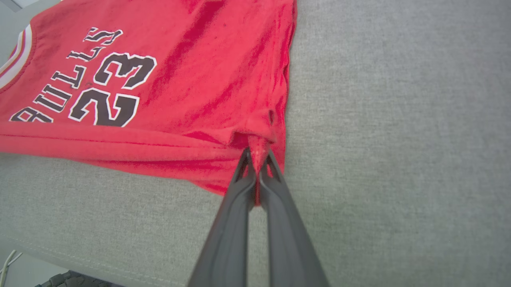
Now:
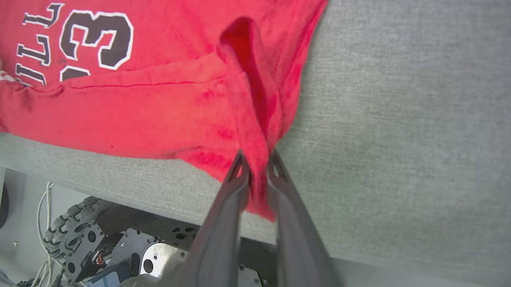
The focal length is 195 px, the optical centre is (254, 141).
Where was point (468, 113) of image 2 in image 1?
[414, 174]
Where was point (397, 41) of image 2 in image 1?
[350, 124]
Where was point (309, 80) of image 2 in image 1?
[288, 153]
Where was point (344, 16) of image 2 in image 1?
[309, 107]
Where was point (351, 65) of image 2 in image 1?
[318, 142]
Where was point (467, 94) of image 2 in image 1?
[410, 160]
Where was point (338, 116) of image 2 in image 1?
[314, 181]
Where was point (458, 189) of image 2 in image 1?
[424, 241]
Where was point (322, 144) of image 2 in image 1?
[303, 205]
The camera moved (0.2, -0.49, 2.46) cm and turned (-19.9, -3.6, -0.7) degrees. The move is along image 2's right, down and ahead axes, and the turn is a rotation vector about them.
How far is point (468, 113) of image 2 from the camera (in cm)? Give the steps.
Same point in image 1: (414, 174)
Lens distortion: too large to triangulate
Depth ≈ 10.2 cm
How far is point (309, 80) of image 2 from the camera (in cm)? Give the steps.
Same point in image 1: (288, 153)
Lens distortion: small
Without the rotation = (288, 153) rotated by (19.9, 3.6, 0.7) degrees = (303, 84)
Disparity in x = 303 - 309 = -6 px, too small to triangulate
Depth ≈ 12.1 cm
